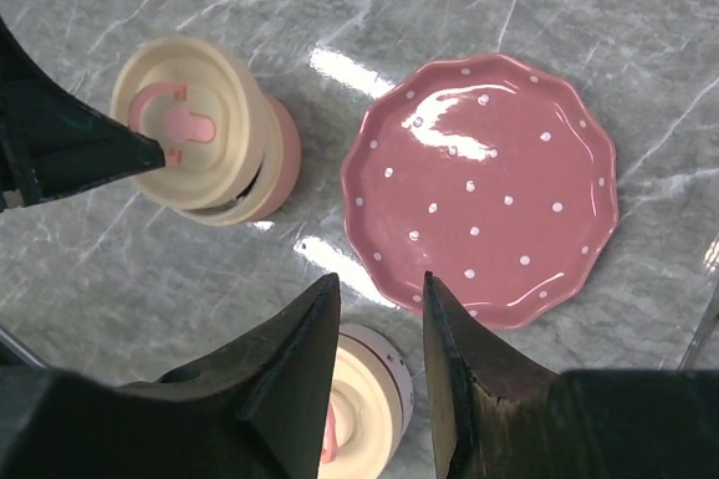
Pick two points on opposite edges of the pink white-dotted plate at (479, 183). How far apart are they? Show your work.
Actual span ≈ 19.0 cm
Opposite edges: (359, 134), (601, 248)
Span in pixels = sqrt((601 - 359)^2 + (248 - 134)^2) = 268 px
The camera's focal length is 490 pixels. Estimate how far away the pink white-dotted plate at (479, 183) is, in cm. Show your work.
Distance = focal length * actual span / span in pixels = 490 * 19.0 / 268 = 34.7 cm
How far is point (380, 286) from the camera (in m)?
0.368
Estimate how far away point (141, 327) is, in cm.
46.5
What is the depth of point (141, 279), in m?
0.463
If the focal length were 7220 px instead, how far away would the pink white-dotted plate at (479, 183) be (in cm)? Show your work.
Distance = focal length * actual span / span in pixels = 7220 * 19.0 / 268 = 511.9 cm
